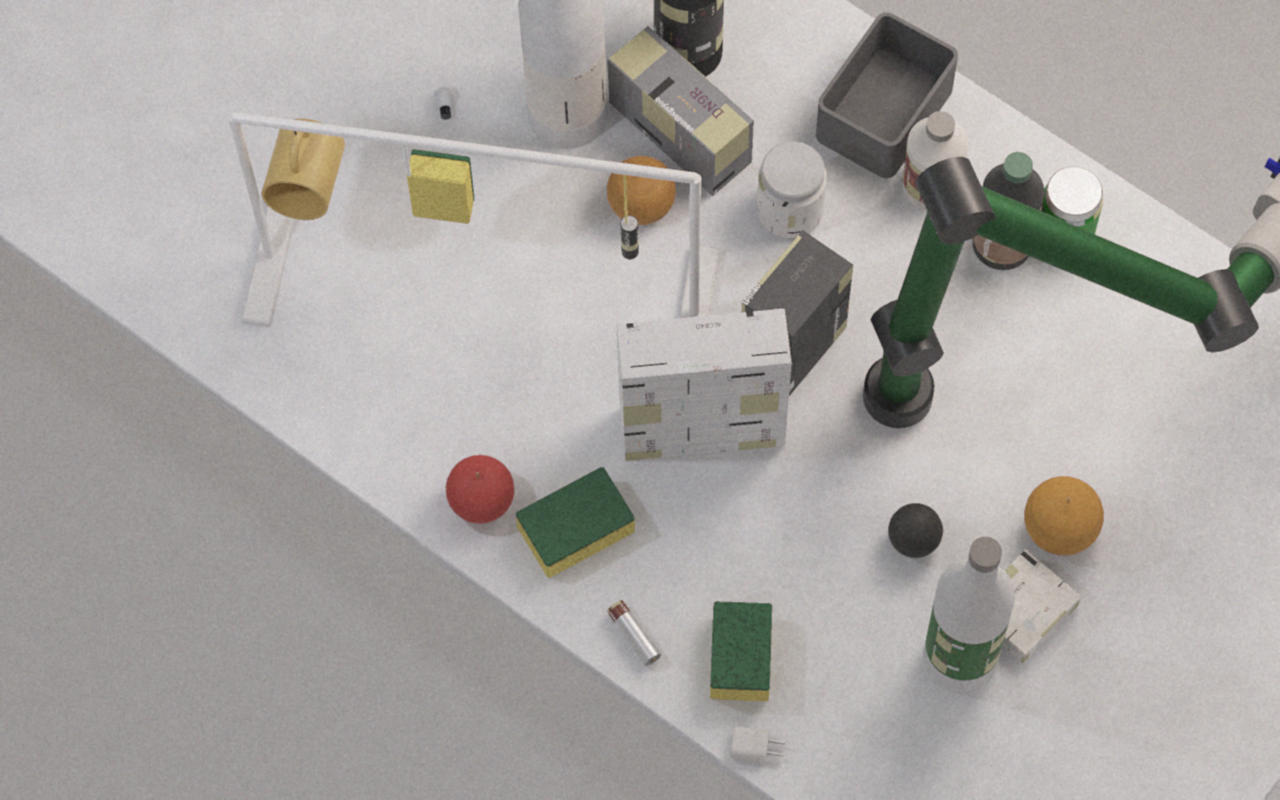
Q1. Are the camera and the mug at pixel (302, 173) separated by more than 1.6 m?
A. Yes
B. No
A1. A.

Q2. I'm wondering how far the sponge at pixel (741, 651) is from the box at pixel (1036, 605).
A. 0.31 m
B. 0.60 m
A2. A.

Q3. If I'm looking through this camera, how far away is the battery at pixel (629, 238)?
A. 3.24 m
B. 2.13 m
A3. A.

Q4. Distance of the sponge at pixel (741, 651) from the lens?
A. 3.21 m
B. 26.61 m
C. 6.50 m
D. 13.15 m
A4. A.

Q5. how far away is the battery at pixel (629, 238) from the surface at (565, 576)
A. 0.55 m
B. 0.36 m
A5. B.

